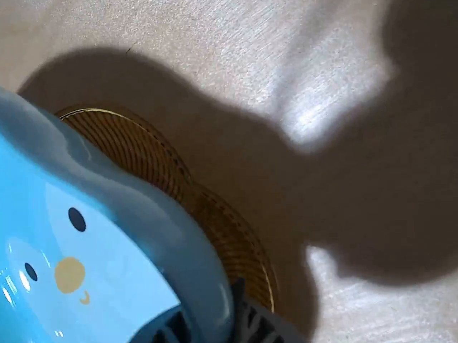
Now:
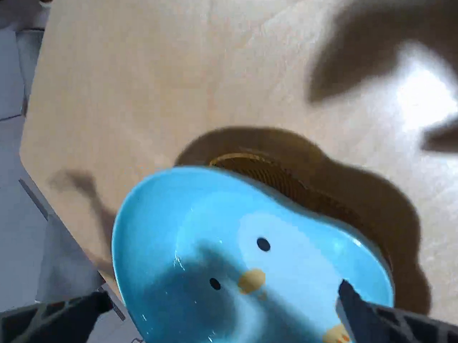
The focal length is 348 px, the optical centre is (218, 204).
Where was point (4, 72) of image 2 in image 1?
out of view
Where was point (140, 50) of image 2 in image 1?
out of view
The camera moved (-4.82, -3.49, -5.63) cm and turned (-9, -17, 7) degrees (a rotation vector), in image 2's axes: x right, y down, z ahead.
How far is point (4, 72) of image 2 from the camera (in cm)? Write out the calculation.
In image 1: out of view, so can't triangulate
Estimated depth ~ 172.3 cm
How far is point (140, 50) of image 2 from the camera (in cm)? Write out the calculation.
In image 1: out of view, so can't triangulate
Estimated depth ~ 27.7 cm
